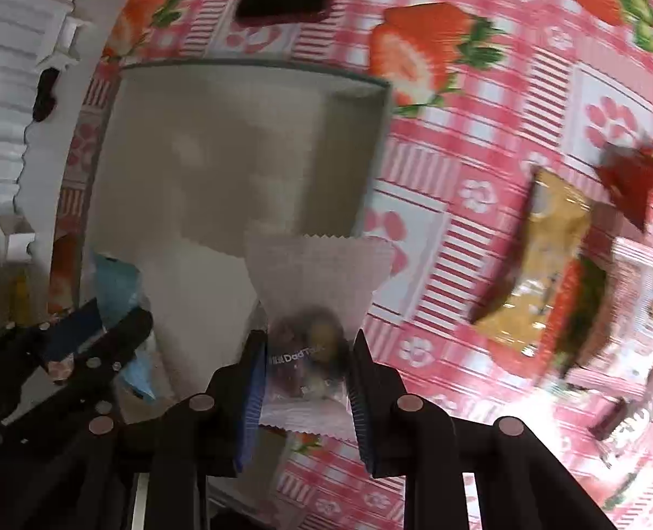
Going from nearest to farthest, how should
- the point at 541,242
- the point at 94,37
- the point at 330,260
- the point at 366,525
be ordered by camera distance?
1. the point at 330,260
2. the point at 541,242
3. the point at 366,525
4. the point at 94,37

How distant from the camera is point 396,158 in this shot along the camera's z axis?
7.37 inches

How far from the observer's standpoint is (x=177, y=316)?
237mm

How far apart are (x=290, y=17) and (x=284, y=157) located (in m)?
0.11

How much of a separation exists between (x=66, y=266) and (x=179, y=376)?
15.9cm

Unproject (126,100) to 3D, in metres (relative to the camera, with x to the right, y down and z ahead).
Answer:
(-0.164, -0.135, 0.216)

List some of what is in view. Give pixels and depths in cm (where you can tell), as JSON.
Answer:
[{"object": "clear packet", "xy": [317, 316]}, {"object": "yellow packet", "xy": [543, 273], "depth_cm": 15.7}]

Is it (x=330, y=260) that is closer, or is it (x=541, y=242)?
(x=330, y=260)

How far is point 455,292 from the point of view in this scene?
184mm

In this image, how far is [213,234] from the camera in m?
0.22

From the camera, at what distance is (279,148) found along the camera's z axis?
201 millimetres

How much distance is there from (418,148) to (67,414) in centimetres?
22.3

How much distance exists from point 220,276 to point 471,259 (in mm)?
161

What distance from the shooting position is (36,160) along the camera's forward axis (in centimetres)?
117.8

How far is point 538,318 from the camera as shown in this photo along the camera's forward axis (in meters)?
0.16

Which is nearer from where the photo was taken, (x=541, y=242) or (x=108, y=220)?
(x=541, y=242)

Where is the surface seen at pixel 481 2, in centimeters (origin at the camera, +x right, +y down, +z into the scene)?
(10.7, -17.2, 15.4)

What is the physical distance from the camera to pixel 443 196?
0.594ft
